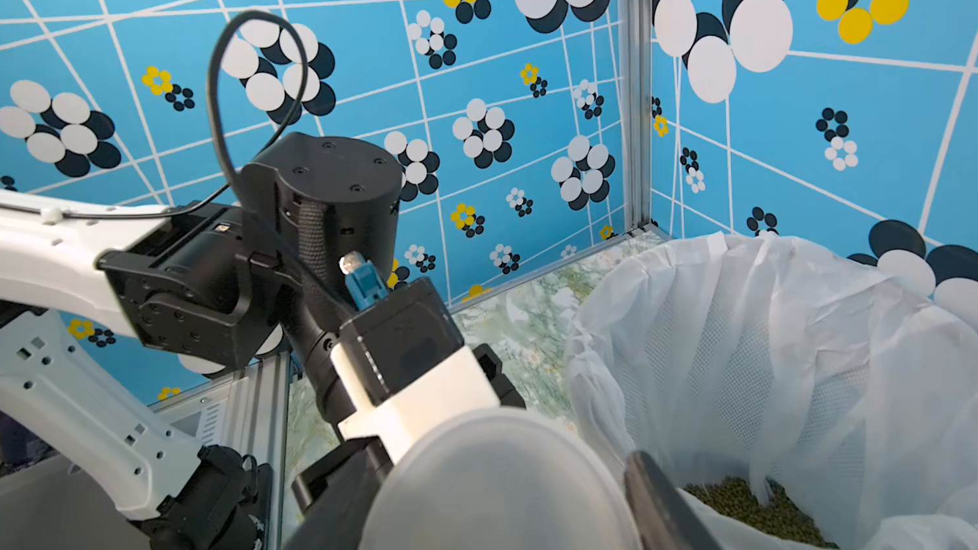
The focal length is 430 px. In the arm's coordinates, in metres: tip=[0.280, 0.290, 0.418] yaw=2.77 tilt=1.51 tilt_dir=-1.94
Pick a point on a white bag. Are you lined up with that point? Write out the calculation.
White bag: at (759, 358)
Where the gripper would land if lowered straight down: (489, 478)
Gap right in the picture ~ 0.211 m
Gap up in the picture ~ 0.226 m
Picture right, in the arm's axes = (cos(yaw), sin(yaw)) = (cos(2.77), sin(2.77)) = (-0.932, 0.363)
Picture up, in the arm's axes = (-sin(yaw), cos(yaw)) = (-0.363, -0.932)
Move = gap right * picture right + gap up * picture up = 0.211 * (-0.932, 0.363) + 0.226 * (-0.363, -0.932) = (-0.279, -0.134) m
New position = tip + move = (0.280, 0.290) + (-0.279, -0.134) = (0.001, 0.156) m
Length of the move = sqrt((-0.279)**2 + (-0.134)**2) = 0.310 m
Lined up (within 0.02 m)? 0.310 >= 0.02, so no
